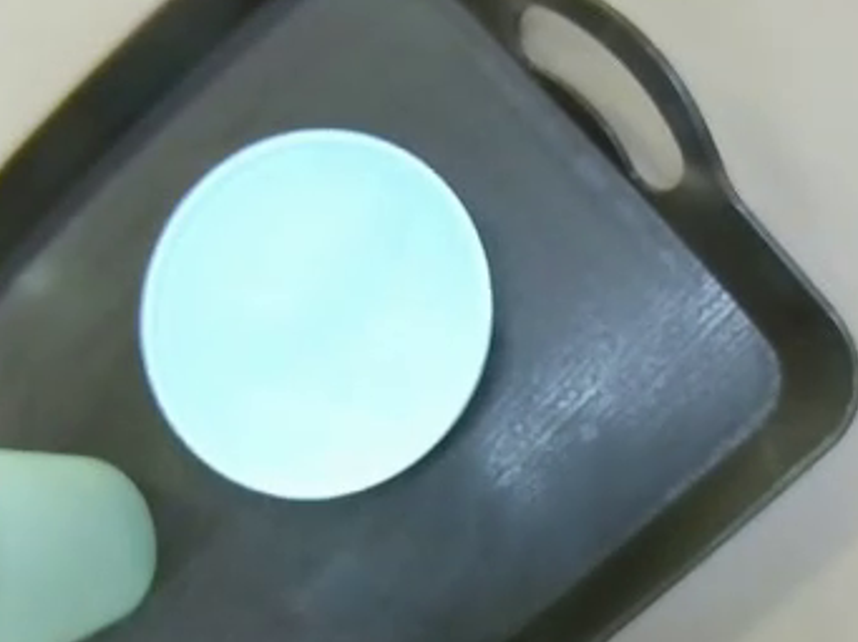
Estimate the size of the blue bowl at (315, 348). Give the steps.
Physical size ≈ 11.7 cm
Edges: (315, 129), (315, 499)
Size in the image = 499 − 129 = 370 px
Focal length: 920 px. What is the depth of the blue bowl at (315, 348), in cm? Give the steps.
Distance = focal length × physical size / size in the image = 920 × 11.7 / 370 = 29.1 cm
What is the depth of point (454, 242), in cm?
27.2
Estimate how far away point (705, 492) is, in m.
0.315
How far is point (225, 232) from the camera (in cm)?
27.8
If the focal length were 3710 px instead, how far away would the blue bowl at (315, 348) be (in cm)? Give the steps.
Distance = focal length × physical size / size in the image = 3710 × 11.7 / 370 = 117.3 cm
